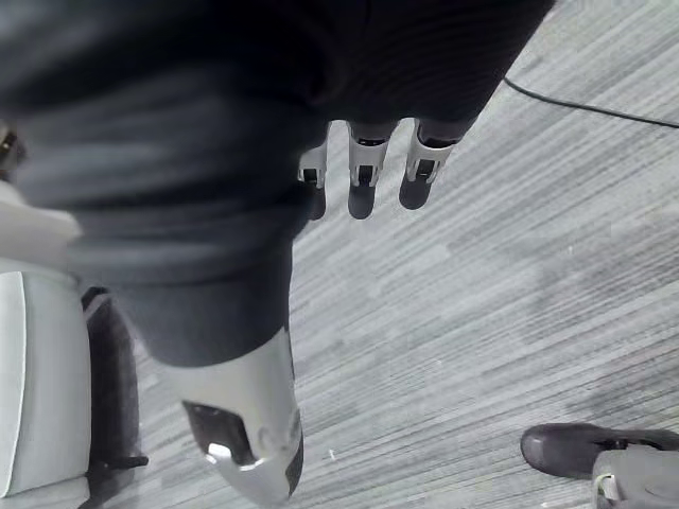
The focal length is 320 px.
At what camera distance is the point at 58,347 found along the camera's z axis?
95.6 cm

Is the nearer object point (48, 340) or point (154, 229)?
point (154, 229)

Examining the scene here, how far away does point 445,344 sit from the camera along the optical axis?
0.576 meters

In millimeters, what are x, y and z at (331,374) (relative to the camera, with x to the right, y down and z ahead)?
(4, 232, 680)

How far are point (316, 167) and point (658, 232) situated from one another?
1.919 ft

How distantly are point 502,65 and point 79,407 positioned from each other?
119.8cm

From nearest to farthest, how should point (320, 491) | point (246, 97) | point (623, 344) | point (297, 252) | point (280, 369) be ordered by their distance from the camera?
point (246, 97), point (280, 369), point (623, 344), point (320, 491), point (297, 252)

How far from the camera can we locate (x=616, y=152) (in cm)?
51.5

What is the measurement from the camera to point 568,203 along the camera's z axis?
533mm

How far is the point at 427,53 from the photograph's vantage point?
62 millimetres

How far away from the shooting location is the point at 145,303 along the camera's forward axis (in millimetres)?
56

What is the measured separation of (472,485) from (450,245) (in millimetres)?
403

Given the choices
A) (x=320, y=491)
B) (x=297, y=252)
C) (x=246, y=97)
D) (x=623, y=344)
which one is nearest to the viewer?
(x=246, y=97)

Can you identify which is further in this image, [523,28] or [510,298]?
[510,298]

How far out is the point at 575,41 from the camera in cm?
59.1

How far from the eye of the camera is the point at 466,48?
0.063 metres

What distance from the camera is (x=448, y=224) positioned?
24.72 inches

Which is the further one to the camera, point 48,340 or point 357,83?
point 48,340

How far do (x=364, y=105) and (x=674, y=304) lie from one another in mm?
600

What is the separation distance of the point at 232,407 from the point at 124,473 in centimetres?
122.1

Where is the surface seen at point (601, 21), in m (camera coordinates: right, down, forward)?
(0.505, -0.453, 0.578)

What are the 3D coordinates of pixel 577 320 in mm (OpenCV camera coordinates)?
(380, 85, 488)

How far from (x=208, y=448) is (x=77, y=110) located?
0.227 ft
